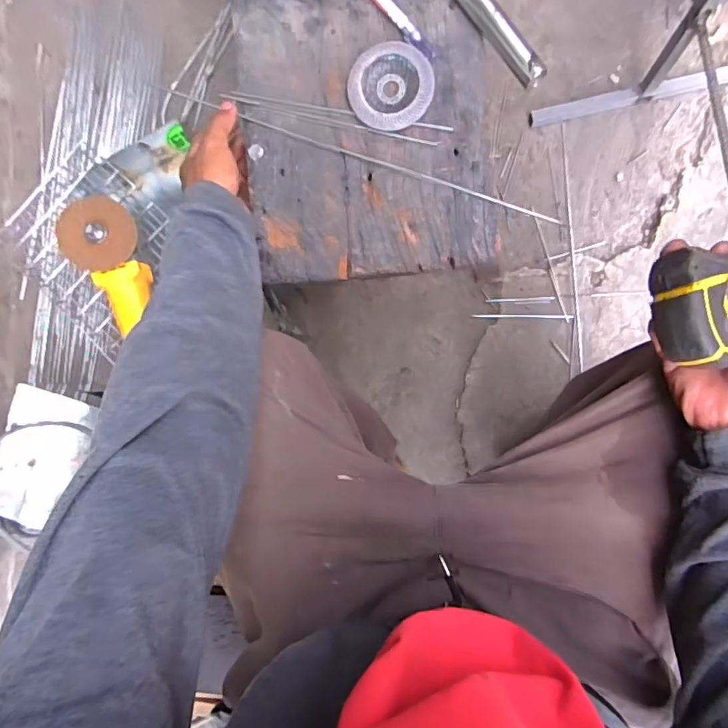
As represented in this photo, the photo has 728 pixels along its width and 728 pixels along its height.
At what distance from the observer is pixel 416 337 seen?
0.89 metres

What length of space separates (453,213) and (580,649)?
0.41 m

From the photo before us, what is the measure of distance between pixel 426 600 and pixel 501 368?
489 millimetres

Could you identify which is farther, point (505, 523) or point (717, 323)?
point (505, 523)

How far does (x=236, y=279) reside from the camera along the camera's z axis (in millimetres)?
430

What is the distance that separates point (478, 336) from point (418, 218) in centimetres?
41.5

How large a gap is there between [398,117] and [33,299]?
2.853 feet

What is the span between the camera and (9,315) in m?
1.00

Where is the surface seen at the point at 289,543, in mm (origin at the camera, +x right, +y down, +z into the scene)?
(-65, 160, 431)

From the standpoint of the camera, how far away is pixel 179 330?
1.164 ft

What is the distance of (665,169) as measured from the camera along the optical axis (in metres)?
0.83

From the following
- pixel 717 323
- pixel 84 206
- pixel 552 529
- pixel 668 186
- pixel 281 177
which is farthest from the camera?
pixel 668 186

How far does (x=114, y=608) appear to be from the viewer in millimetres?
216

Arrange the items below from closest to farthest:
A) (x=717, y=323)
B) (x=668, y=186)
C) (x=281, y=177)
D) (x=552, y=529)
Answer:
(x=717, y=323), (x=552, y=529), (x=281, y=177), (x=668, y=186)

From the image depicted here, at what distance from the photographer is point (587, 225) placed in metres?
0.85

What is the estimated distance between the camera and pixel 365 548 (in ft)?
1.49

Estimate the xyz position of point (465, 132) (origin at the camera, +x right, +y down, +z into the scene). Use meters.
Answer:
(0.101, -0.226, 0.485)

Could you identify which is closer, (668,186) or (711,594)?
(711,594)

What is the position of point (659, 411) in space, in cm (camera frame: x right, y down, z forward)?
(23.8, 3.9, 37.8)

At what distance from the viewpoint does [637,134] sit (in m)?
0.84

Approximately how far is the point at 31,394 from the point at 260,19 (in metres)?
0.68

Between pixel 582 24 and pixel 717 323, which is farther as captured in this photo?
pixel 582 24

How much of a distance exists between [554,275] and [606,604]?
601 millimetres
